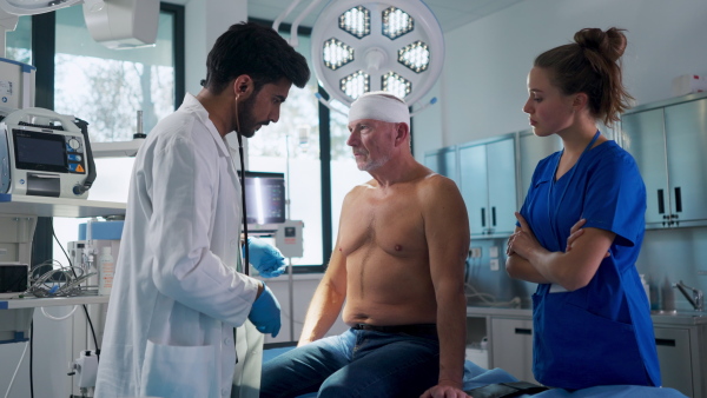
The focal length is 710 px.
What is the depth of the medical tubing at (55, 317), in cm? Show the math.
Edges: (40, 309), (78, 306)
True span ≈ 18.0 cm
Span in the image = √((78 - 40)² + (309 - 306)²) = 38 px
Depth = focal length × true span / span in the image = 710 × 18.0 / 38 = 336.3 cm
